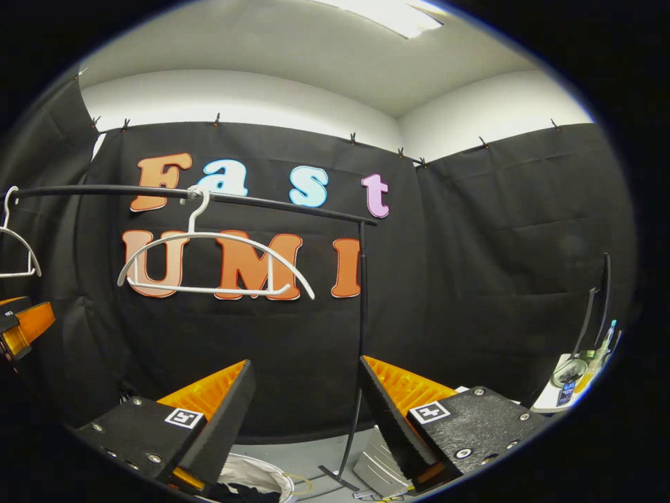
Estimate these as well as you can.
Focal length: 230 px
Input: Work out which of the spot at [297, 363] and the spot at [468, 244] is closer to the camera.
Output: the spot at [297, 363]
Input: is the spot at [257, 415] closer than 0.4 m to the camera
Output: no
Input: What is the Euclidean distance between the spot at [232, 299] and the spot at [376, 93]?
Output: 2.75 m
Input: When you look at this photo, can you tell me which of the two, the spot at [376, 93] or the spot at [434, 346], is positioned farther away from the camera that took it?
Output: the spot at [376, 93]
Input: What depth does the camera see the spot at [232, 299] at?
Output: 0.88 m
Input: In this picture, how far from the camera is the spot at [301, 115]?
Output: 1.69 m
